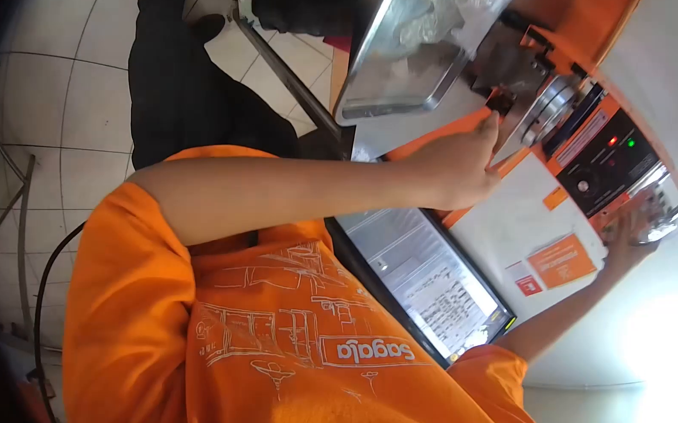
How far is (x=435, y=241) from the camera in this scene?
1.40m

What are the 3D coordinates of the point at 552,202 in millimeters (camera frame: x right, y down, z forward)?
(757, -20, 713)

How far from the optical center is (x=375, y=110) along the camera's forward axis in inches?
12.76

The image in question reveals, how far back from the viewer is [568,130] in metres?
0.34

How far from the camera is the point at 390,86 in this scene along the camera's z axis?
1.045ft

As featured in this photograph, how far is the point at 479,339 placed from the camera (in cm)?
107.1

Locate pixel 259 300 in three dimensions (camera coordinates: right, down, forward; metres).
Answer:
(-0.075, 0.082, 0.224)

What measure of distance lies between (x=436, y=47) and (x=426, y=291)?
3.774ft

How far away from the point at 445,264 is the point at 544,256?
556mm

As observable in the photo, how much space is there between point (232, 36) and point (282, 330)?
3.374 feet

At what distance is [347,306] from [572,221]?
916 mm

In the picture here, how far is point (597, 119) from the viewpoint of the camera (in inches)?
9.62

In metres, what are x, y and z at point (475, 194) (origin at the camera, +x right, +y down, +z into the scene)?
(0.120, -0.014, 0.210)

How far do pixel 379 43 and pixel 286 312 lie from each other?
0.29 m

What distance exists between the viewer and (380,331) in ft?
0.75

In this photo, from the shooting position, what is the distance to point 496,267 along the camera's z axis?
1.13 m

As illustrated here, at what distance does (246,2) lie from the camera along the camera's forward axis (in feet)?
2.04
